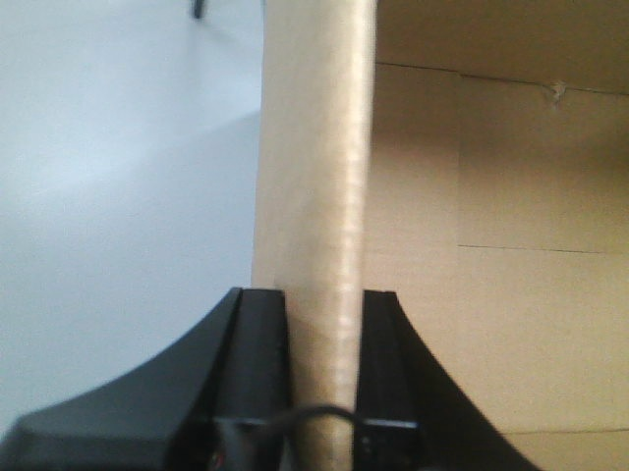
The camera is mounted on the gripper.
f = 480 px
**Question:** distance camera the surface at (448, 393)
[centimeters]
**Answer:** It's about 8.0 cm away.

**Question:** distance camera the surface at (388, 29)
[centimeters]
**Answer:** It's about 30.6 cm away.

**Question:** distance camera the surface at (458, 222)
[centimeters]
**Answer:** It's about 34.4 cm away.

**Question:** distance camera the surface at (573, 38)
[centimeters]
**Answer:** It's about 31.3 cm away.

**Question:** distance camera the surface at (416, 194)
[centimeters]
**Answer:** It's about 34.2 cm away.

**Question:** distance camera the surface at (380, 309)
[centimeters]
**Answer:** It's about 10.1 cm away.

